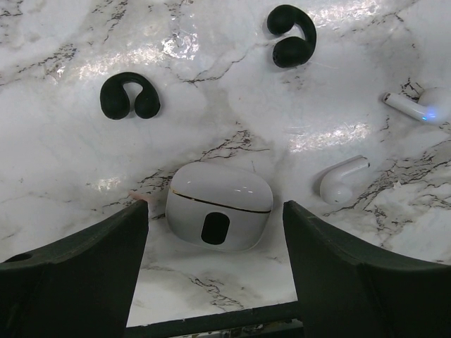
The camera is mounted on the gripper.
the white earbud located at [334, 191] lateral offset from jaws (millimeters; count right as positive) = 63
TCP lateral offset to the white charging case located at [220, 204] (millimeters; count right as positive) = 3
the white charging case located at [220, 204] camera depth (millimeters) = 138
